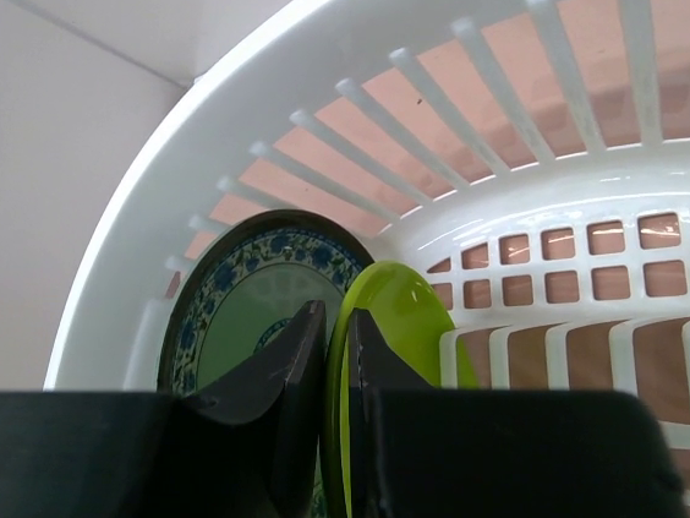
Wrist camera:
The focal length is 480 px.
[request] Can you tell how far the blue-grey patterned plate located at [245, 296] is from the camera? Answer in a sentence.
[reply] The blue-grey patterned plate located at [245, 296] sits about 21.2 cm away.
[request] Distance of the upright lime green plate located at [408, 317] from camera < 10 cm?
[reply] no
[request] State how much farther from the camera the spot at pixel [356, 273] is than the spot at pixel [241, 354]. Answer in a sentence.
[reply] My estimate is 5.4 cm.
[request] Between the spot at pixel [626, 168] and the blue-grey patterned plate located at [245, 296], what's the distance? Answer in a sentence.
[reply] I'd say 18.1 cm.
